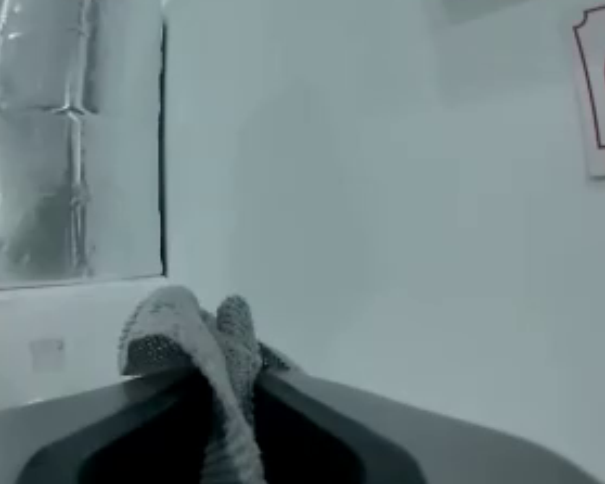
Operator: From the camera, how far is the point at (324,139)? Give it in mm. Answer in a sentence.
Robot: The image puts the point at (324,139) at a depth of 351 millimetres.
Operator: Tell me how far into the scene the point at (111,220) sits, measured from the camera. Give it in mm. Answer in a sentence.
Robot: The range from the camera to the point at (111,220) is 583 millimetres.
Operator: Estimate the camera's range to the point at (421,402). Give it in mm. Answer in a sentence.
Robot: Along the camera's viewing axis, the point at (421,402) is 282 millimetres out.
Operator: Say which is more distant from the camera: the point at (100,24) or the point at (324,326). Answer in a sentence.
Robot: Comparing the point at (100,24) with the point at (324,326), the object at greater depth is the point at (100,24).
Operator: Is the point at (376,111) more in the foreground than the point at (202,42)? Answer yes or no.
Robot: yes
Operator: Distance of the point at (421,402) relative to the point at (111,220)? Give it in mm. Answer in a sentence.
Robot: Taking depth into account, the point at (111,220) and the point at (421,402) are 603 millimetres apart.
Operator: Measure the point at (324,326) to the point at (324,139), straight line. Give it in mm. Answer in a sentence.
Robot: The 3D distance between the point at (324,326) and the point at (324,139) comes to 205 millimetres.
